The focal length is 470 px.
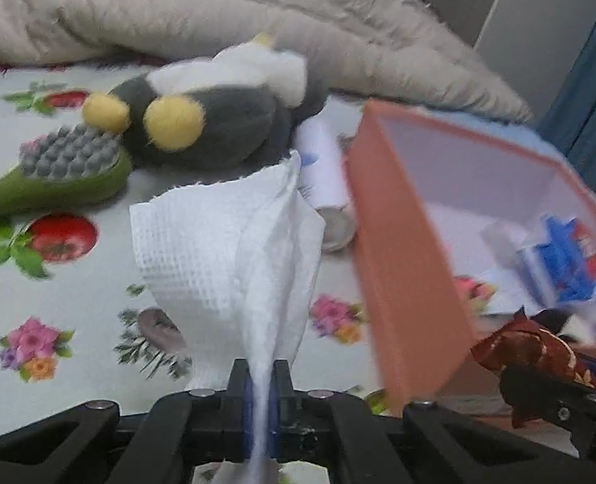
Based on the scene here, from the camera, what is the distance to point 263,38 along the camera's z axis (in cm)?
55.6

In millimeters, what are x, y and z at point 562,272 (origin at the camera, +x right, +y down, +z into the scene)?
(292, 30, 459)

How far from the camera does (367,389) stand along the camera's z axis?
357mm

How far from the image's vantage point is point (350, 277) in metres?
0.457

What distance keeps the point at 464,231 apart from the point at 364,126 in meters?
0.193

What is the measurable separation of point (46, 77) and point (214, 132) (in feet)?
1.190

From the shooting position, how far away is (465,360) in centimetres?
26.9

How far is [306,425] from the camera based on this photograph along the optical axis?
0.096 m

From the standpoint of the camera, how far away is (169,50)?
663 mm

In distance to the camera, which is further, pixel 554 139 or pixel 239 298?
pixel 554 139

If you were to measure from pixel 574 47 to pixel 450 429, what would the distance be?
2.590m

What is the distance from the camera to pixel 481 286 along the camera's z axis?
420 millimetres

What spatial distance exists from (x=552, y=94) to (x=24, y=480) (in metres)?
2.685

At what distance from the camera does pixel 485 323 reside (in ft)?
1.420

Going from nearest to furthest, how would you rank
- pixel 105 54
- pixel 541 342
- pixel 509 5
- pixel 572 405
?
pixel 572 405 → pixel 541 342 → pixel 105 54 → pixel 509 5

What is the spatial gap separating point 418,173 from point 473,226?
0.346 feet

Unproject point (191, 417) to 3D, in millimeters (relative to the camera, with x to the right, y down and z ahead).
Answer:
(-22, 37, 93)

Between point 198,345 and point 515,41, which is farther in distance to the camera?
point 515,41

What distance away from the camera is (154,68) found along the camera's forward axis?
2.211 feet

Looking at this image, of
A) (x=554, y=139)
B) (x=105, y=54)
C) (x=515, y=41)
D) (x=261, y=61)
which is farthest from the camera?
(x=554, y=139)

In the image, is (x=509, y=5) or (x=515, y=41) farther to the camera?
(x=515, y=41)

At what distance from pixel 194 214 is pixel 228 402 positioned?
105 mm

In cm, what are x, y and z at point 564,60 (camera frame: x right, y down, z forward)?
(139.7, -94.7, 202.4)
